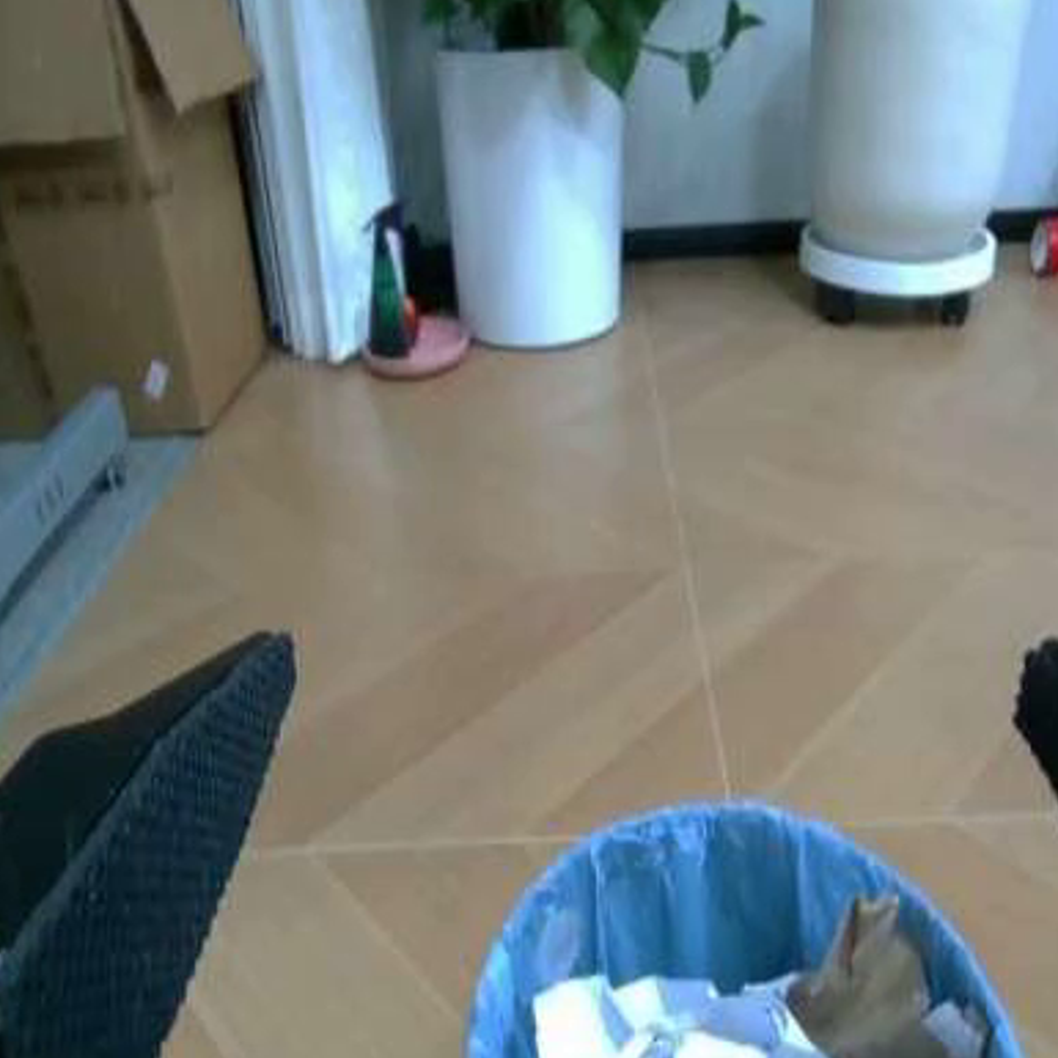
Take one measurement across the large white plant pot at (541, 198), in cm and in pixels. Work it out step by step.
Actual size ≈ 33.3 cm
Edge pixels: (449, 201), (620, 196)
Size in pixels = √((620 − 449)² + (201 − 196)²) = 171 px
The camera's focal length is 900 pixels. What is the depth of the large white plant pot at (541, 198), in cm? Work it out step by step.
Depth = focal length × actual size / size in pixels = 900 × 33.3 / 171 = 175.3 cm
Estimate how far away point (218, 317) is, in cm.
161.7
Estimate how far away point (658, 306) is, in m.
1.954
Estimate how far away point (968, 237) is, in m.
1.741
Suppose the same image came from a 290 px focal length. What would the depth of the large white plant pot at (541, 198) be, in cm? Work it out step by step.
Depth = focal length × actual size / size in pixels = 290 × 33.3 / 171 = 56.5 cm
